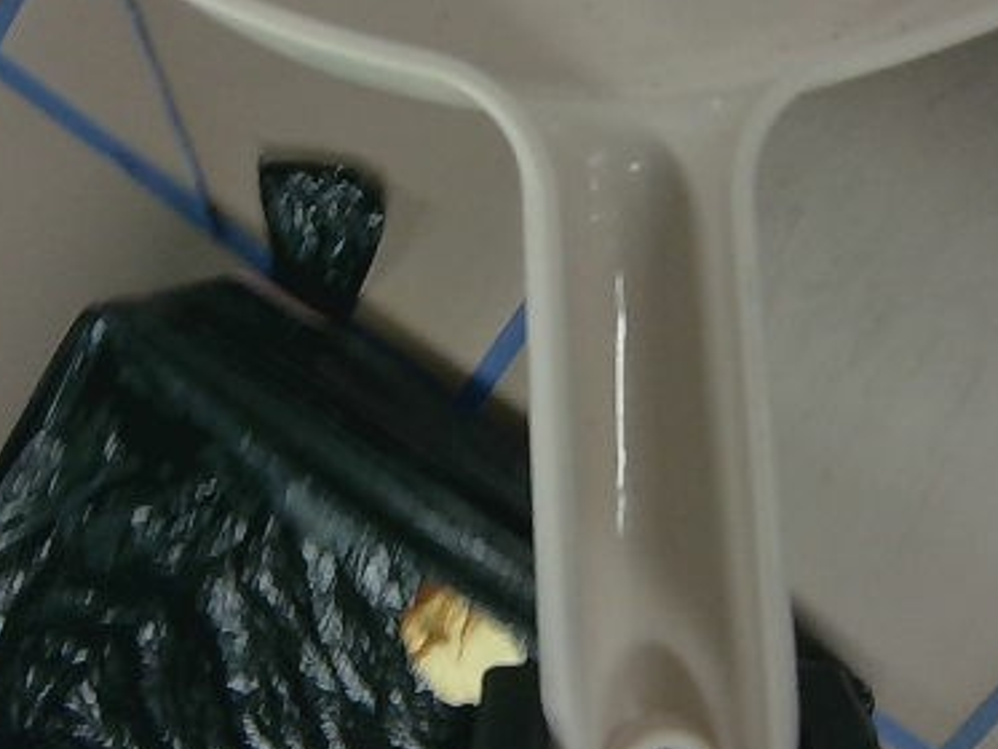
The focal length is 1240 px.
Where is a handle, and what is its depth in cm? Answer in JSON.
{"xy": [662, 603], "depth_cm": 14.8}
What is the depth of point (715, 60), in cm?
22.8
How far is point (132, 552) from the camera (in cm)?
50.0
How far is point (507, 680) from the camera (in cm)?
15.4
